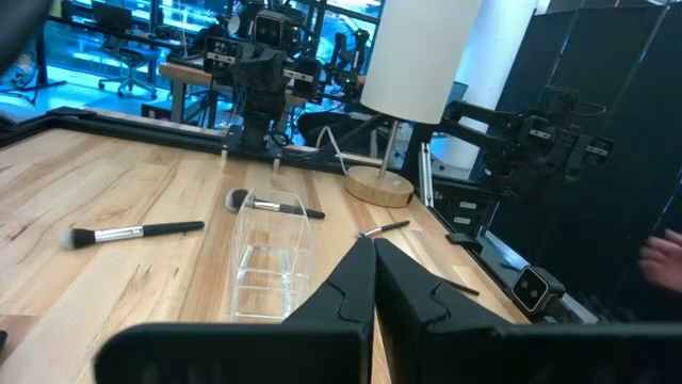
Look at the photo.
Would shoving the silver ferrule located at <108, 235> rightward bring it closer to the middle of the picture?
=> Yes
In the camera view, is neither 'the gripper is left of the thin dark-handled makeup brush located at <79, 238>' nor 'the thin dark-handled makeup brush located at <79, 238> is right of the gripper' false?
=> No
